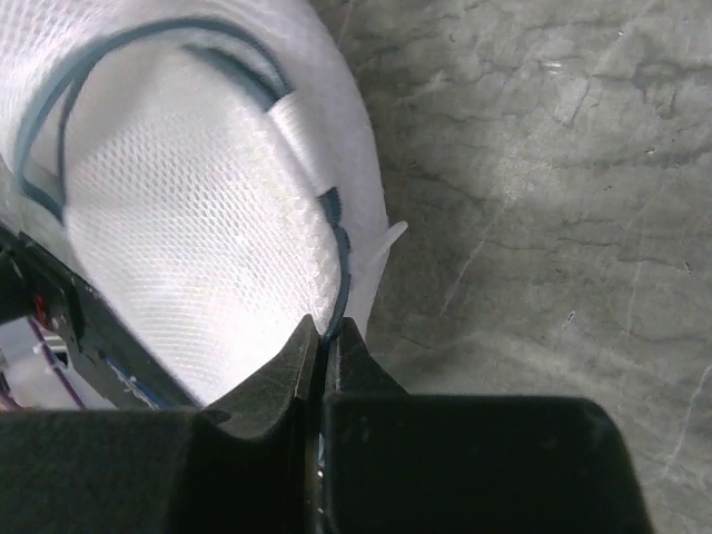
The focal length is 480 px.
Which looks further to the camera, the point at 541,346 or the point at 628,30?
the point at 541,346

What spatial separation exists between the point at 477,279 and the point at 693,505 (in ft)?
0.277

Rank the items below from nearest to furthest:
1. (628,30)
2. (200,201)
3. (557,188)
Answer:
(628,30), (557,188), (200,201)

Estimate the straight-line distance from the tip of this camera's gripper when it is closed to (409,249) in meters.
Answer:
0.039

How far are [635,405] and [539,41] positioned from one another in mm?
100

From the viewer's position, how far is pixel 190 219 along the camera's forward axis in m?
0.157

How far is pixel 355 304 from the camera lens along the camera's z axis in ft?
0.421

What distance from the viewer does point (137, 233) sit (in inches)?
6.94

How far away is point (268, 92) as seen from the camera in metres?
0.121

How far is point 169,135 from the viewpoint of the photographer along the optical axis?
0.147 m

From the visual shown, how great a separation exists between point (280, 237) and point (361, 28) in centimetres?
7.0

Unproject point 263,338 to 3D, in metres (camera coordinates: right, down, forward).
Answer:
(-0.031, 0.024, 0.160)

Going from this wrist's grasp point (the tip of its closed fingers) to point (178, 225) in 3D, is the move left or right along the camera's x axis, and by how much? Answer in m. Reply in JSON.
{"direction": "left", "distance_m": 0.053}

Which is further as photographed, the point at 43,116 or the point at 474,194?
the point at 43,116

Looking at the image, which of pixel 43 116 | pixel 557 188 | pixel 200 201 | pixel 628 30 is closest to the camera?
pixel 628 30

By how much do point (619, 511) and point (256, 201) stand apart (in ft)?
0.390

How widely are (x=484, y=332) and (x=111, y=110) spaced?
0.142 m

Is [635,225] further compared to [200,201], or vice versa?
[200,201]

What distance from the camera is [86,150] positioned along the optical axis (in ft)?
0.559

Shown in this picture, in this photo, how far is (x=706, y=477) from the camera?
0.418 ft

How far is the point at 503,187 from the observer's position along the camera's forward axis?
0.448 ft

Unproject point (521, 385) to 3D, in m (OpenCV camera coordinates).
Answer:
(0.053, 0.038, 0.155)

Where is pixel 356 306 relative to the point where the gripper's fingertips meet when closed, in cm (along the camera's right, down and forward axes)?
(0.8, -0.7, -2.0)

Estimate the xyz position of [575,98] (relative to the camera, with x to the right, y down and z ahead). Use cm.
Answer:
(5.3, -4.1, 11.7)

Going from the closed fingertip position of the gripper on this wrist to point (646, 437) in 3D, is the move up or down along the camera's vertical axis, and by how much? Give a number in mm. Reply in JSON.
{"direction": "down", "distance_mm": 29}

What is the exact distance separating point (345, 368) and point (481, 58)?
9.0 centimetres

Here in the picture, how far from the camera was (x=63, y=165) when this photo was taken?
179 mm
